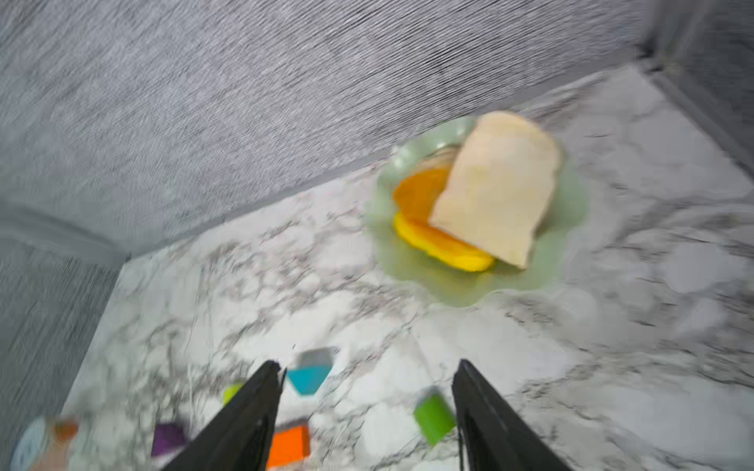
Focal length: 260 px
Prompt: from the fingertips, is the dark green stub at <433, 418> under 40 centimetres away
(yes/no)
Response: Yes

